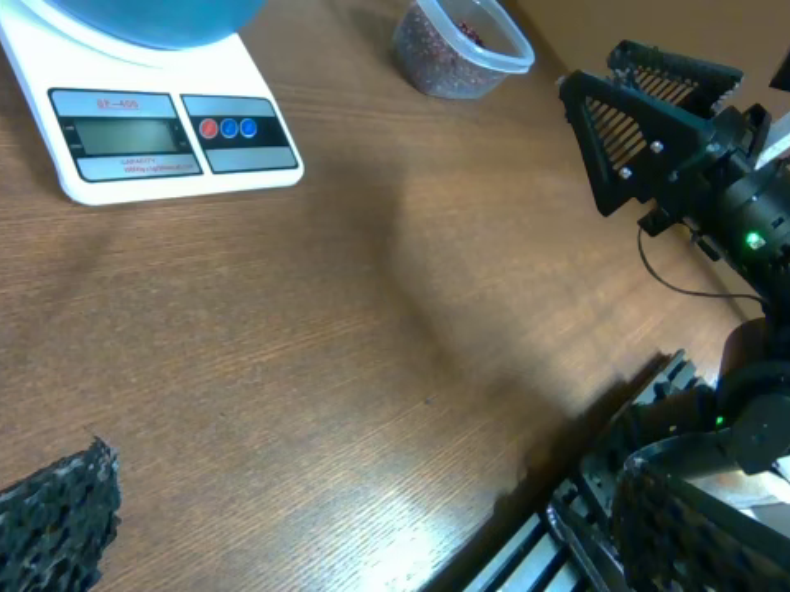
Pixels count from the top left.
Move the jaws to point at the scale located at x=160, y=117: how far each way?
Move 12.3 centimeters left and 3.0 centimeters up to align with the scale located at x=160, y=117.
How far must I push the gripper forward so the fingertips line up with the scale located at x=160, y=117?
25.0 centimeters forward.
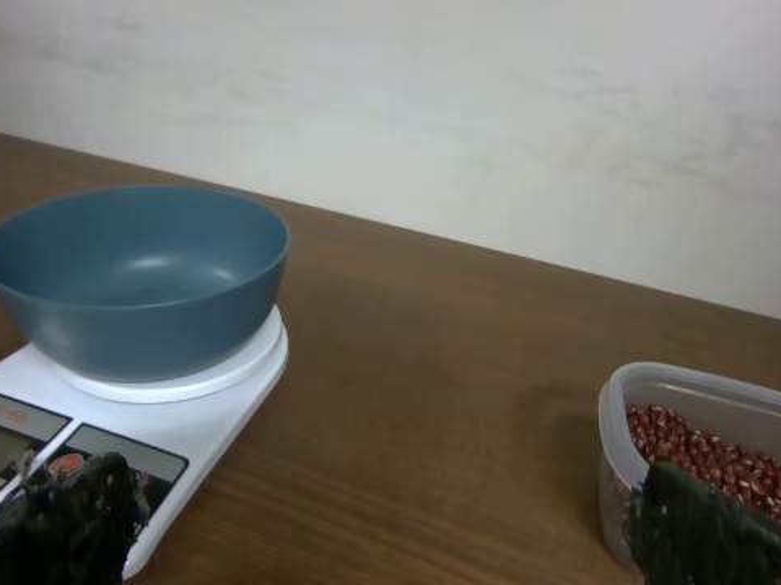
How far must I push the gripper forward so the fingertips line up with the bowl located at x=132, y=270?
27.9 centimeters forward.
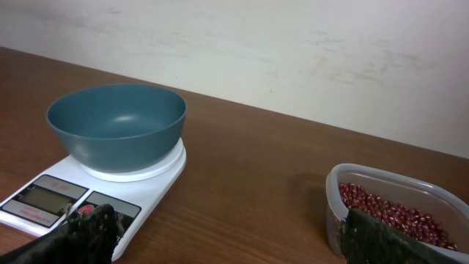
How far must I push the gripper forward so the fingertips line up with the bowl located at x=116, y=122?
27.9 centimeters forward.
